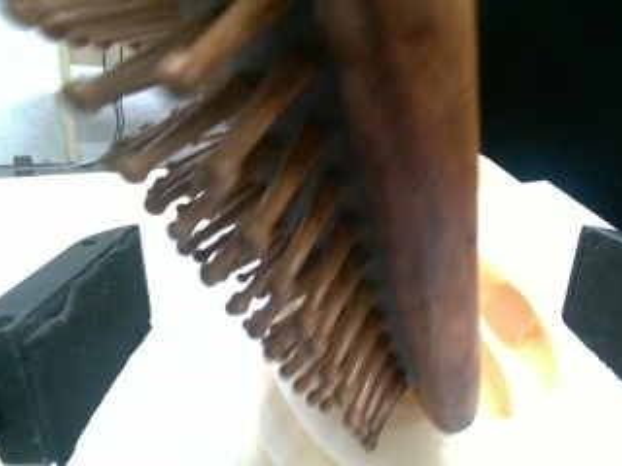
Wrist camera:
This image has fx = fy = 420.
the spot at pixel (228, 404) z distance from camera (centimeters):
19.6
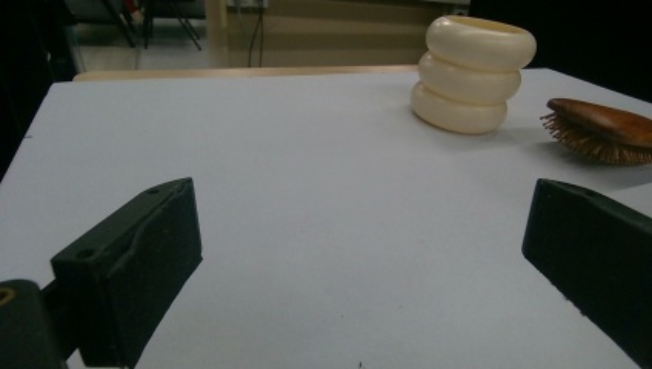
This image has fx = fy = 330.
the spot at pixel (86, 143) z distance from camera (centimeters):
25.6
